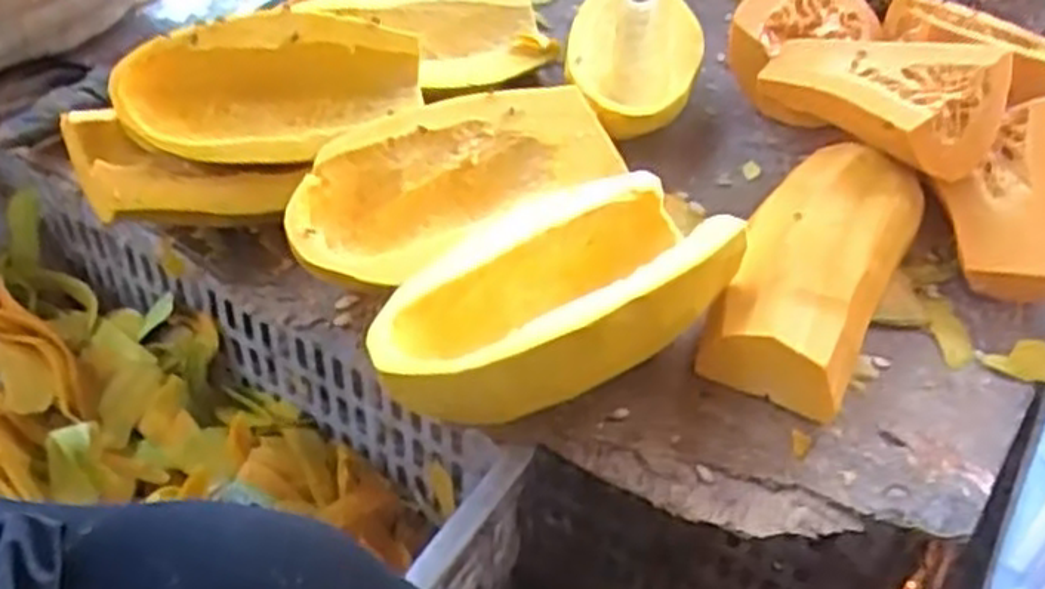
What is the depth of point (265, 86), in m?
0.609
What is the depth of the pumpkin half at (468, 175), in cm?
64.2
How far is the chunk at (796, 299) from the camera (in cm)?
62.8
